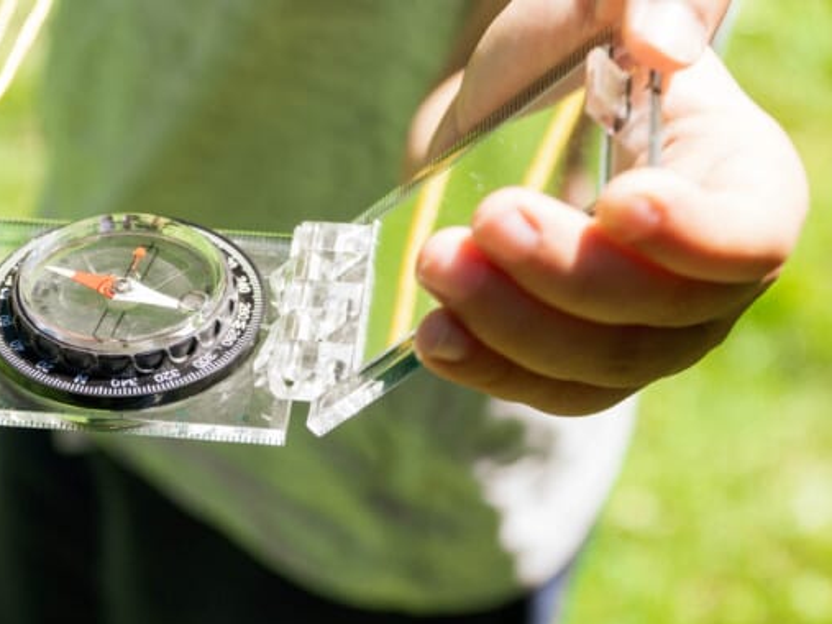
length estimate for the transparent mirror lid near x=452, y=199 (meters):
0.08
real distance the compass near x=122, y=312 to the transparent mirror lid near x=452, y=199 (meters):
0.06
the compass near x=122, y=312 depth from viewpoint (meters):
0.39
